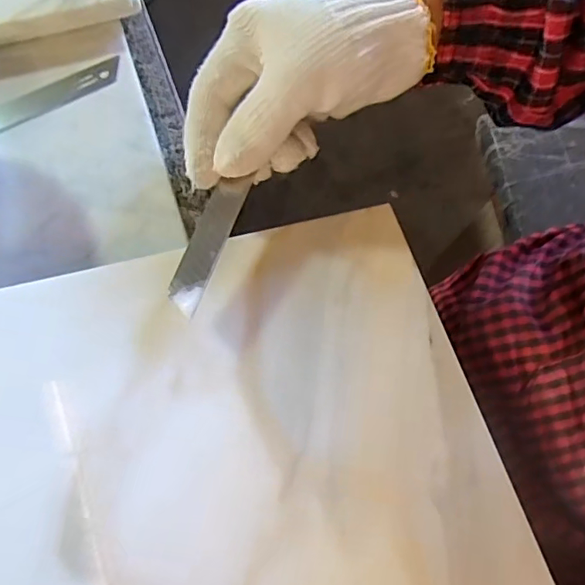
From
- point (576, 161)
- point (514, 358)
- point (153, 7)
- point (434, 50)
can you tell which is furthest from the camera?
point (153, 7)

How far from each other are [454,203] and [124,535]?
122.3cm

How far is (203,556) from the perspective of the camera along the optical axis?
0.228m

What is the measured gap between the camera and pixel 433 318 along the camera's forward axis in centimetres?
29.1

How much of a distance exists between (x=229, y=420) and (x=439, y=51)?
218mm

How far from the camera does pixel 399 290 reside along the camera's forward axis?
0.295m

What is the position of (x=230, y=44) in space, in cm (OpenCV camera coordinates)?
(-3.1, -12.5, 26.9)

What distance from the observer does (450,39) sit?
26.7cm

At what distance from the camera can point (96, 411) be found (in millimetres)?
249

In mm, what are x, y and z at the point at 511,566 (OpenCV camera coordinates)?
(112, 139, 249)

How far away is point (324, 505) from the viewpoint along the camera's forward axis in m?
0.245

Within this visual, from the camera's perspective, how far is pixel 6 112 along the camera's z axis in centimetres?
33.1

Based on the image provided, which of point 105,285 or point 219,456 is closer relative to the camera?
point 219,456

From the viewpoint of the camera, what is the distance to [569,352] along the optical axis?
1.137 feet

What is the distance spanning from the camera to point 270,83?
0.850ft

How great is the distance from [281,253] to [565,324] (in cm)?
20.7

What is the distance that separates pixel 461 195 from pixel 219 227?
3.764ft

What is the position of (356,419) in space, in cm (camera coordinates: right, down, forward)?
(3.3, 6.5, 26.0)

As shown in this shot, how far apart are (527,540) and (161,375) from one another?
0.675 feet

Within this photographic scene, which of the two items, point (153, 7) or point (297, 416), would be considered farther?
point (153, 7)

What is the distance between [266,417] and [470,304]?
0.197 metres

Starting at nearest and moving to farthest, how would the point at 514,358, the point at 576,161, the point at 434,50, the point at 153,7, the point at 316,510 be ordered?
the point at 316,510, the point at 434,50, the point at 514,358, the point at 576,161, the point at 153,7
